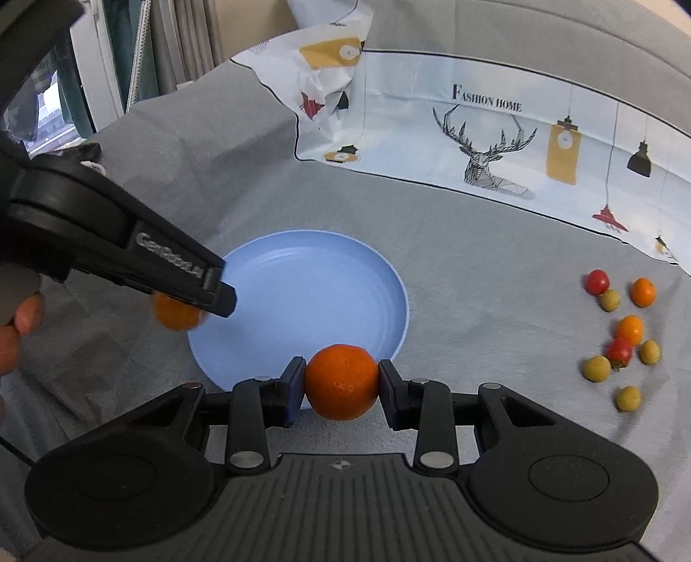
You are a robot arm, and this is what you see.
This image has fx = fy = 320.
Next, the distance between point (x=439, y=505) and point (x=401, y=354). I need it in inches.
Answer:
9.1
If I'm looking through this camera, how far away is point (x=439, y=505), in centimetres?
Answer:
4.4
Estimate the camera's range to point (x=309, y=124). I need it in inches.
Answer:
19.2
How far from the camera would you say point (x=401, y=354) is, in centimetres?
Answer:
27.3
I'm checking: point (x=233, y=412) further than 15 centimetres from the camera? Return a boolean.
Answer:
false
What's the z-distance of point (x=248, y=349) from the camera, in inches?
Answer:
10.6
